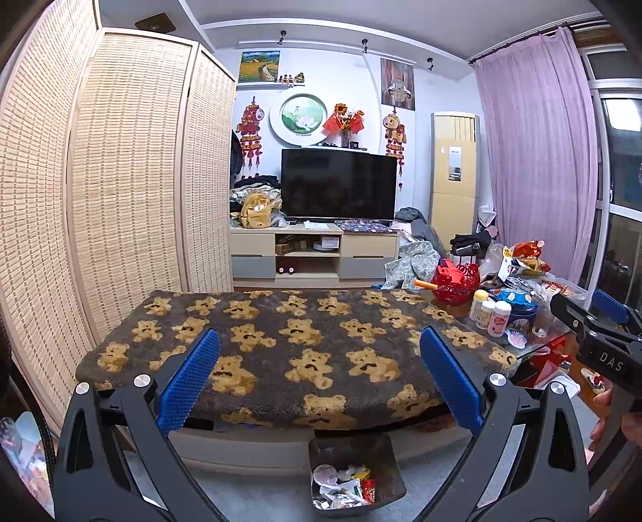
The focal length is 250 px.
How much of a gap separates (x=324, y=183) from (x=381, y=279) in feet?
3.210

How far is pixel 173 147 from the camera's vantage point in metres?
0.781

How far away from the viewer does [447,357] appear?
0.087 m

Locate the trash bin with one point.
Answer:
[357, 474]

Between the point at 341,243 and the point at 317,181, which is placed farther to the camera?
the point at 317,181

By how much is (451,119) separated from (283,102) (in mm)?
1620

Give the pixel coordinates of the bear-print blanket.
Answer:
(296, 345)

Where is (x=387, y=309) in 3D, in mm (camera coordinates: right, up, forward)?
(223, -170, 802)

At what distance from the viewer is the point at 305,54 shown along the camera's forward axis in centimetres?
191.2

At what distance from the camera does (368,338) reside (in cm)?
63.1

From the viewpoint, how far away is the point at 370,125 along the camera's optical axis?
7.219 feet

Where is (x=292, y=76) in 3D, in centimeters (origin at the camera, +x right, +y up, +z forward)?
(-28.9, 181.6, 197.6)

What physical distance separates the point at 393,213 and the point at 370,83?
4.668 ft

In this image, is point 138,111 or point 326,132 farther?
point 326,132

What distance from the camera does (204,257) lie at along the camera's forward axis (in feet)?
3.674

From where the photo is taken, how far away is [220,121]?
1086mm

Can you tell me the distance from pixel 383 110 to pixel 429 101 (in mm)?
612

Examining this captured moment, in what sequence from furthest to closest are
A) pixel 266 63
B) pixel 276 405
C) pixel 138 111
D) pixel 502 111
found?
pixel 266 63
pixel 502 111
pixel 138 111
pixel 276 405

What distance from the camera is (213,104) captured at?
3.222 ft
